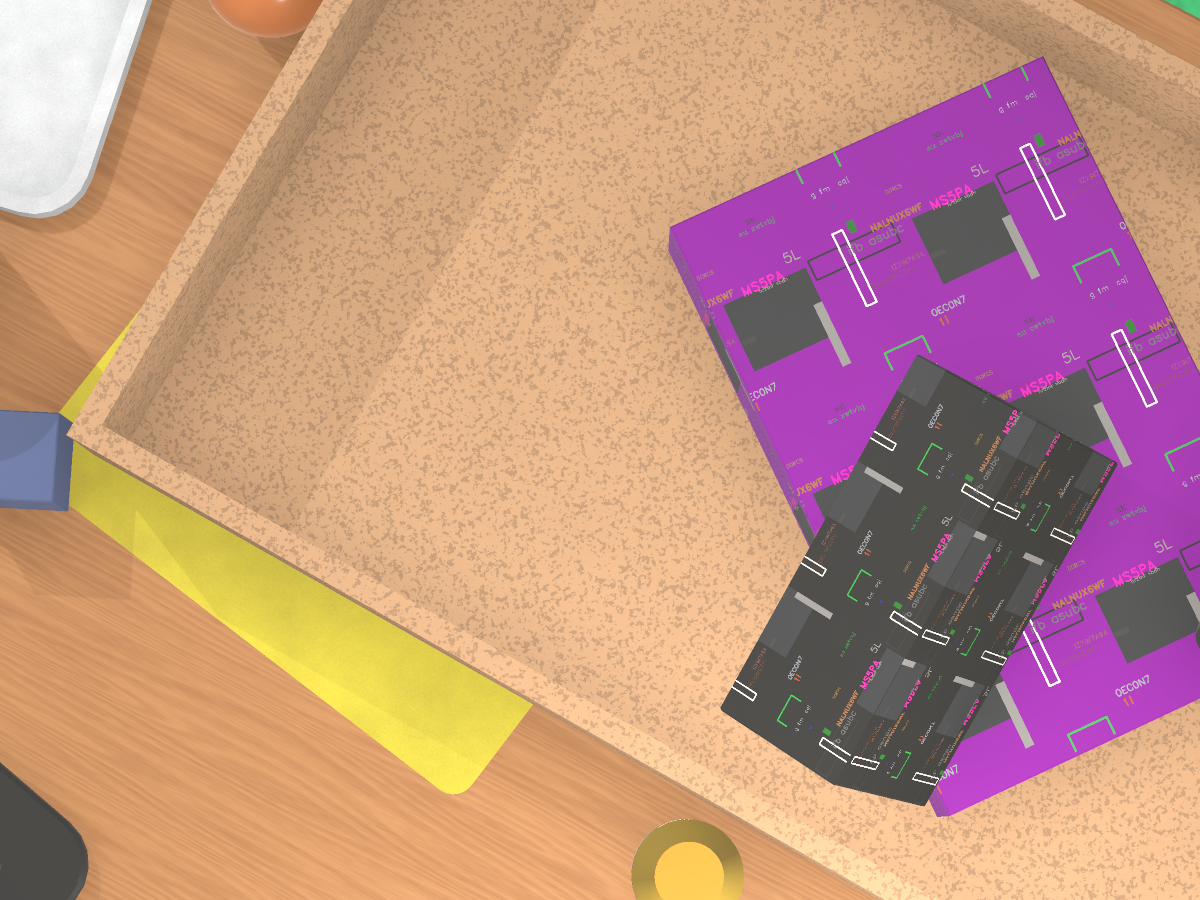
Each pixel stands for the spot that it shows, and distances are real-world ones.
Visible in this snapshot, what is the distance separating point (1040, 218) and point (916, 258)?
2.36 inches

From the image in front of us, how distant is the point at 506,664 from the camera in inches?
54.58

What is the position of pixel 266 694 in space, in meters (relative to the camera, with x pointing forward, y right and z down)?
(1.461, -0.157, 0.115)

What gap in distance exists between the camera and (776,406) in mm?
1413

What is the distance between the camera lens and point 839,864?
1374 millimetres

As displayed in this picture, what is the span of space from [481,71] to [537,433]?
0.178 m

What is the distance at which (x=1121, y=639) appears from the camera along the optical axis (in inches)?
55.08

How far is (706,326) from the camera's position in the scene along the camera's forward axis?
146.7cm

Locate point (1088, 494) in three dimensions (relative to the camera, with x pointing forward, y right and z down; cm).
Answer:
(136.9, 21.6, 2.0)

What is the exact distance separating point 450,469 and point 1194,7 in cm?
105.5

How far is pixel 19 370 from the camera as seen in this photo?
4.858 ft

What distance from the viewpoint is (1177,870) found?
1444 mm

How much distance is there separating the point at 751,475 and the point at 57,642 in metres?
0.337

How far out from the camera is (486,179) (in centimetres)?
148.7

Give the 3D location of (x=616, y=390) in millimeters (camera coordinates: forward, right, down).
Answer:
(1474, 8, -28)

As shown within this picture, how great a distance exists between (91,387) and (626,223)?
10.52 inches

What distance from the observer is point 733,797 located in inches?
54.26

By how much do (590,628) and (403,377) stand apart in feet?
0.489
